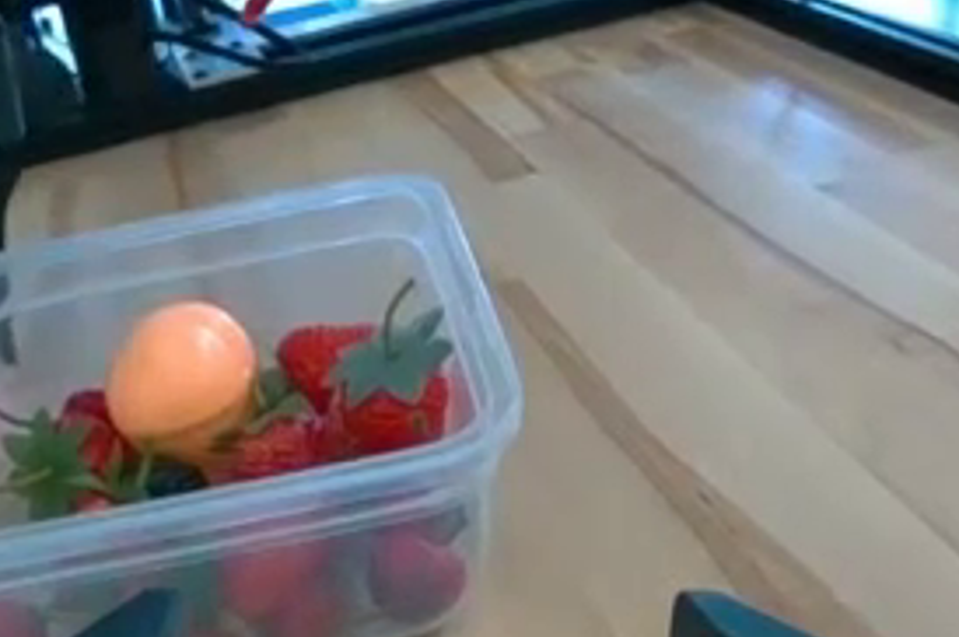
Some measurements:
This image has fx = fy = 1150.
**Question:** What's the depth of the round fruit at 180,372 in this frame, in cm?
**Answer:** It's 29.8 centimetres away.

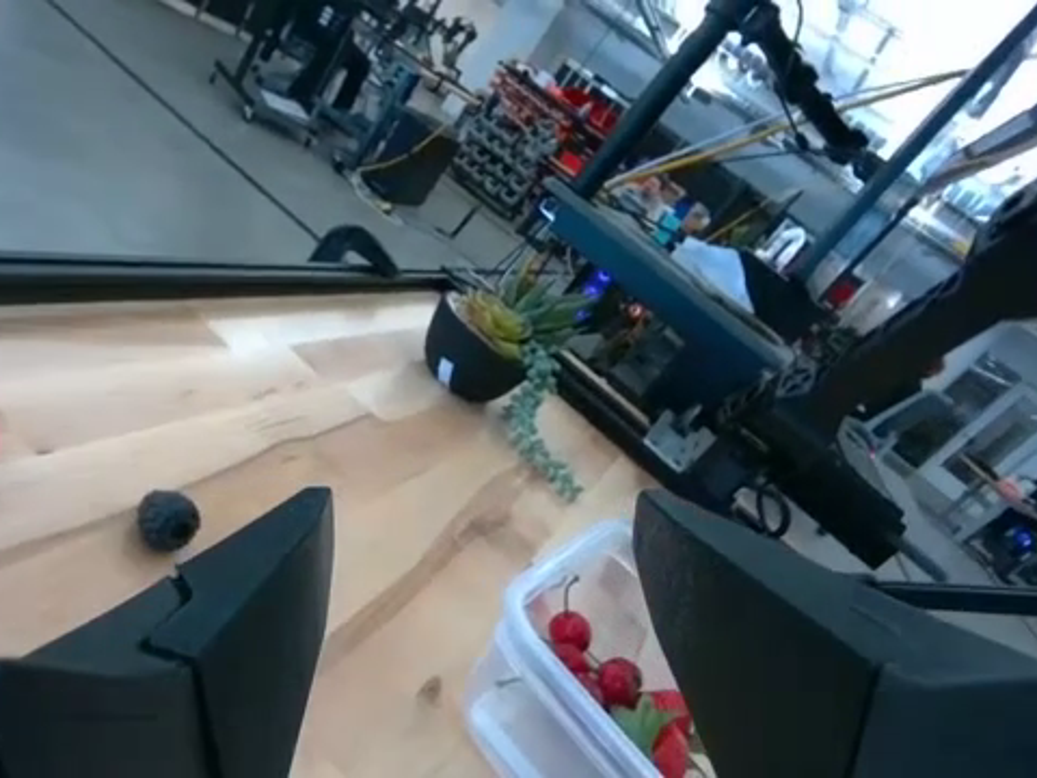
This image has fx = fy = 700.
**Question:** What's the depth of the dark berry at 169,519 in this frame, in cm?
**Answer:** It's 27.8 centimetres away.

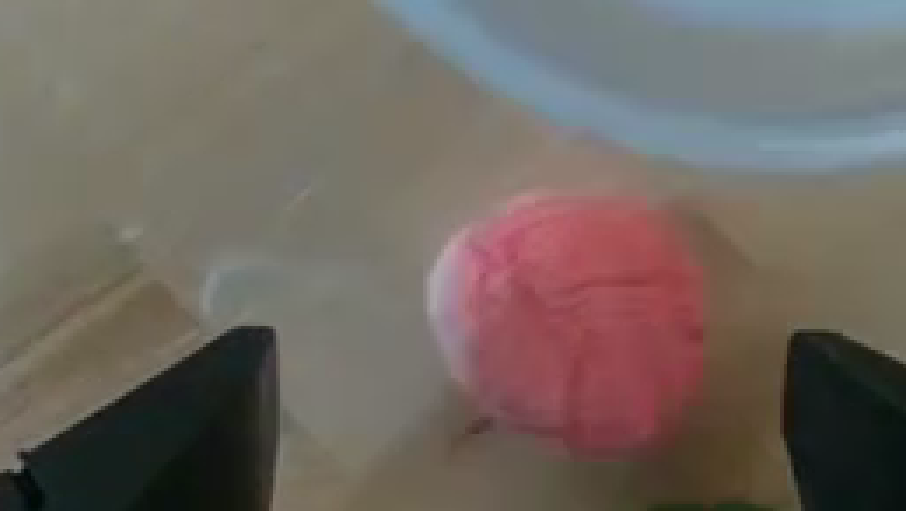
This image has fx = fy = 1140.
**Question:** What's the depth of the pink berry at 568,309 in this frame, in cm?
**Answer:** It's 11.5 centimetres away.

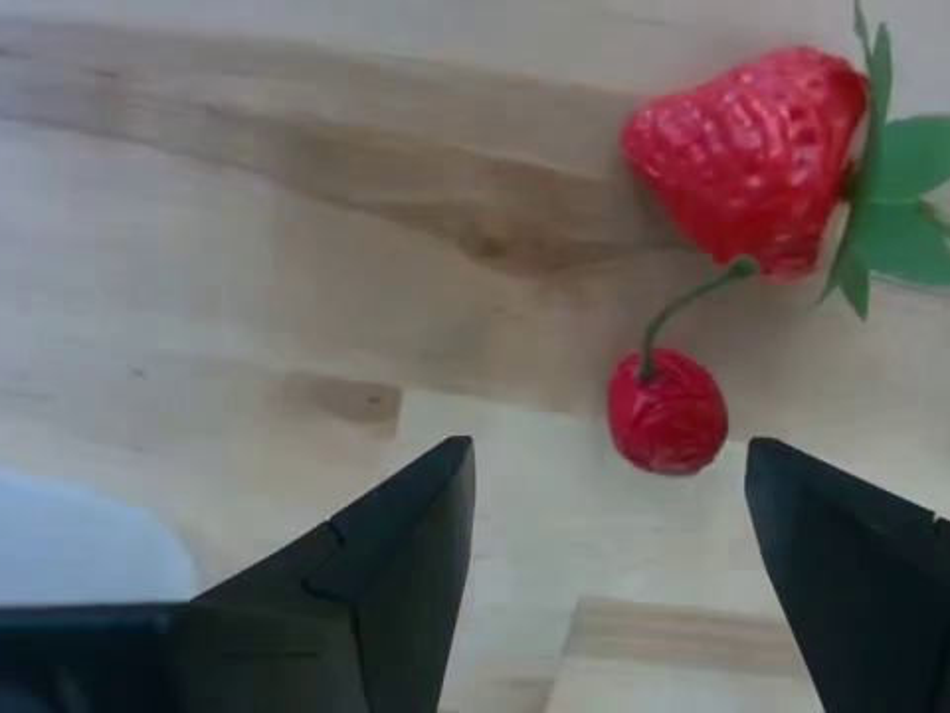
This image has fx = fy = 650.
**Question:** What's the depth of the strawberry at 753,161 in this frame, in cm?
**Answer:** It's 8.0 centimetres away.

